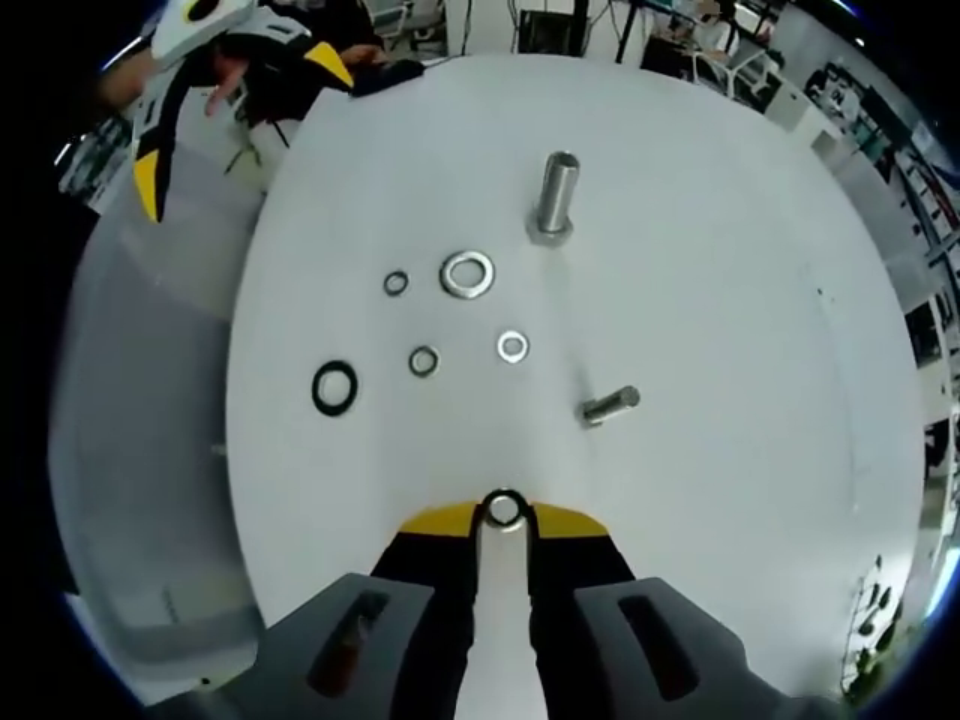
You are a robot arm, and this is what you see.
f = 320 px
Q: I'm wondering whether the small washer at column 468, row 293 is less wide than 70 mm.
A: Yes.
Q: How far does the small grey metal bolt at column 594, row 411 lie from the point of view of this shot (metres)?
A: 0.160 m.
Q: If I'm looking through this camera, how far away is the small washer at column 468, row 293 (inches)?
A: 7.8 in.
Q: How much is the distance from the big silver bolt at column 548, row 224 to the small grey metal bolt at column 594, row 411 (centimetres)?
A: 12.4 cm.
